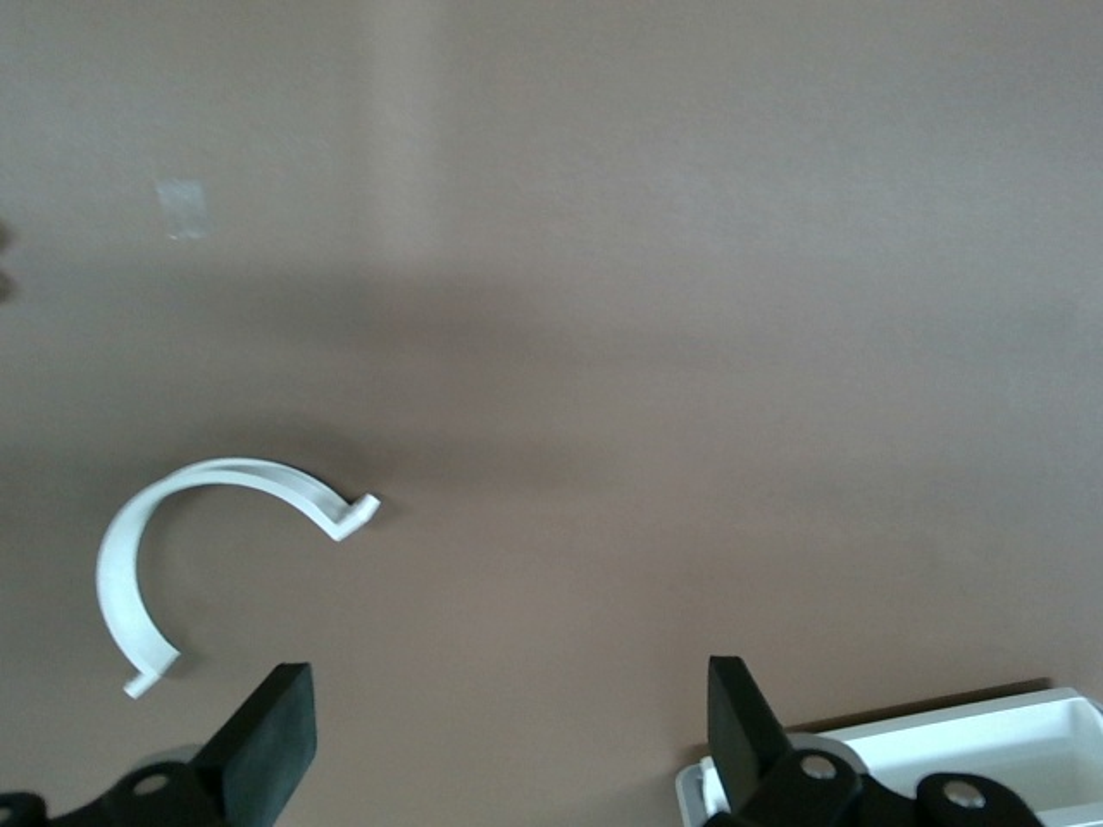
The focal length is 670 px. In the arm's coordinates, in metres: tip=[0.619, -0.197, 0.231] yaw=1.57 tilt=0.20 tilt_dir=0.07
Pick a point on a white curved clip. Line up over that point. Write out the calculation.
White curved clip: pixel (338, 517)
Going straight down, the gripper lands at: (532, 414)
Offset right in the image ≈ -0.115 m
Offset up in the image ≈ -0.054 m
Image right, in the arm's axes = (cos(yaw), sin(yaw)) = (cos(1.57), sin(1.57)) = (0.001, 1.000)
Image up, in the arm's axes = (-sin(yaw), cos(yaw)) = (-1.000, 0.001)
Move = offset right · image right + offset up · image up = -0.115 · (0.001, 1.000) + (-0.054) · (-1.000, 0.001) = (0.054, -0.115) m
New position = tip + move = (0.619, -0.197) + (0.054, -0.115) = (0.673, -0.312) m
Distance to move = √(0.054² + (-0.115)²) = 0.127 m
Lined up before the move (within 0.02 m)? 0.127 ≥ 0.02, so no
